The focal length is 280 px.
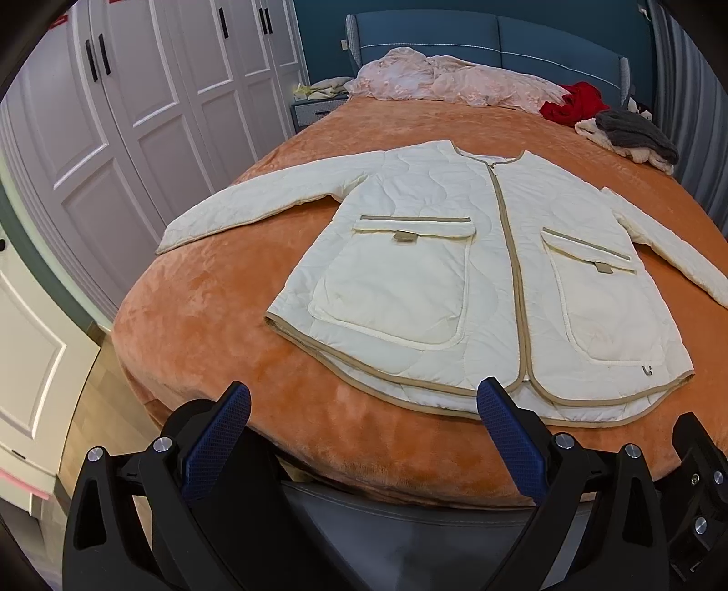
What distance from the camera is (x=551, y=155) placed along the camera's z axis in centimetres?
57.5

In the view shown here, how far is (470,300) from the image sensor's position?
273 millimetres

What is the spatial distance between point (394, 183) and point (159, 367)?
0.45 metres

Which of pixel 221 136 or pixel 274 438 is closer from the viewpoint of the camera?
pixel 274 438

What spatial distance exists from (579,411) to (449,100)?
1.38 m

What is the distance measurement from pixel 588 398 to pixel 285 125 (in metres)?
2.07

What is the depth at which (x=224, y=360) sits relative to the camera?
0.27 m

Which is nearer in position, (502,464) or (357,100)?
(502,464)

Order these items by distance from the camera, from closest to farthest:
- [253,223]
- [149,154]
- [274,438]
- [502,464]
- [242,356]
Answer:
[502,464], [274,438], [242,356], [253,223], [149,154]

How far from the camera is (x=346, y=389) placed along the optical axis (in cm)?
24.9

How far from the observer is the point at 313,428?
0.23 meters

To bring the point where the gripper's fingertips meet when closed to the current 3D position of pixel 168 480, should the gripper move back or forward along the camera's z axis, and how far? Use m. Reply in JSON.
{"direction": "back", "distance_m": 0.082}

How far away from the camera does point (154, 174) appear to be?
80.7 cm

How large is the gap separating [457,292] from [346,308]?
11.4cm

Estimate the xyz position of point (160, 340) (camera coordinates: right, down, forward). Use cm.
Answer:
(-27.0, 4.6, 29.7)

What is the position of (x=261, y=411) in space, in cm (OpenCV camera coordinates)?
(-9.9, 10.1, 24.2)

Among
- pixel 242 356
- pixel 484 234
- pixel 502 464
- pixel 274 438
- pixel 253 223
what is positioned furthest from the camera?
pixel 253 223

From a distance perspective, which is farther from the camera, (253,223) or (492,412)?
(253,223)

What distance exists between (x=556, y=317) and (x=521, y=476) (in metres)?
0.24

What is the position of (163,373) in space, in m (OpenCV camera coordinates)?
(-0.245, 0.083, 0.270)

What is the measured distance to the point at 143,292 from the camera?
36.8cm

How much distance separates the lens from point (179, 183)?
0.95 m

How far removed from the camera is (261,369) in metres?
0.27

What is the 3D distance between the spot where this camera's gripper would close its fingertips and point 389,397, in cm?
11.5

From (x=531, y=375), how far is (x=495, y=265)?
0.470 ft

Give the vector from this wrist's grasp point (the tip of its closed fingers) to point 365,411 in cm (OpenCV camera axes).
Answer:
(0.0, 5.8, 10.5)

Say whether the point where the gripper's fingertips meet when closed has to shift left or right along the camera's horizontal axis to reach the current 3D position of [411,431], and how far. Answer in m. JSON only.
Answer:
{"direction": "right", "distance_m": 0.038}
